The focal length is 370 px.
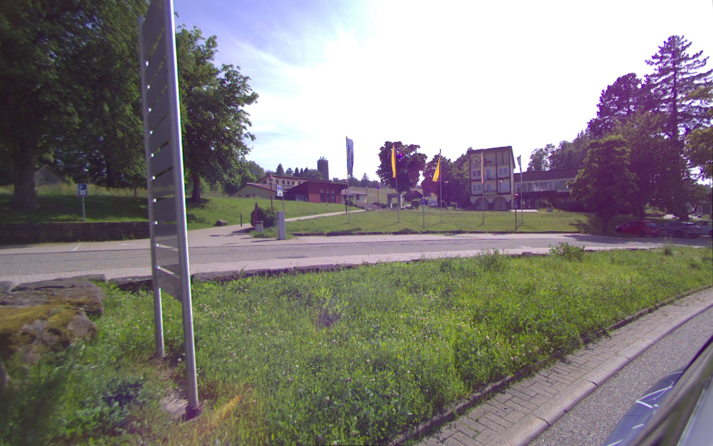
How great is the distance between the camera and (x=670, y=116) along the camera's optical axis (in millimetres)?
45423

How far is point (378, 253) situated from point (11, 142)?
19402 mm

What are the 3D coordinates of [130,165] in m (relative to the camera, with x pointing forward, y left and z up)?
(18.26, 10.96, 2.53)

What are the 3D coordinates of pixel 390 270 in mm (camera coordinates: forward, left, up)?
(6502, -676, -884)

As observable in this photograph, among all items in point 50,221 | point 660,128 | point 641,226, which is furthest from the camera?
point 660,128

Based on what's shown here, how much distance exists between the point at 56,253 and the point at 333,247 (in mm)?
10512

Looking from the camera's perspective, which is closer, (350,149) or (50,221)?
(50,221)

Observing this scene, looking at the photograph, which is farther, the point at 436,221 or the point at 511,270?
the point at 436,221

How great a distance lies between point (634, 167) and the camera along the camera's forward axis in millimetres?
38254

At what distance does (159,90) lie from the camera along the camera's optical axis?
2.63 meters

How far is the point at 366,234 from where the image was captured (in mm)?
27932

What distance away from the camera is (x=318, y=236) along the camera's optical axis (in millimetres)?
24873

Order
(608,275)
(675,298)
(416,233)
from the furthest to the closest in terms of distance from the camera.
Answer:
(416,233) → (608,275) → (675,298)

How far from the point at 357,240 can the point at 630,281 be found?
52.6ft

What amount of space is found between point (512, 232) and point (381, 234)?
1452cm

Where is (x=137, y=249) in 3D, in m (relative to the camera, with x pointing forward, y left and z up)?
(15.06, 8.73, -1.19)

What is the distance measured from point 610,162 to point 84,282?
41.3 m

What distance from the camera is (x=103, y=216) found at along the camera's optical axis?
69.5 ft

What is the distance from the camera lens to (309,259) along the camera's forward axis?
1194 cm

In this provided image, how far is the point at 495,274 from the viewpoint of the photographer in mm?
6981

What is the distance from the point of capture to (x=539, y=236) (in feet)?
95.0

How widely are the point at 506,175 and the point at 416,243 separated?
61867 millimetres
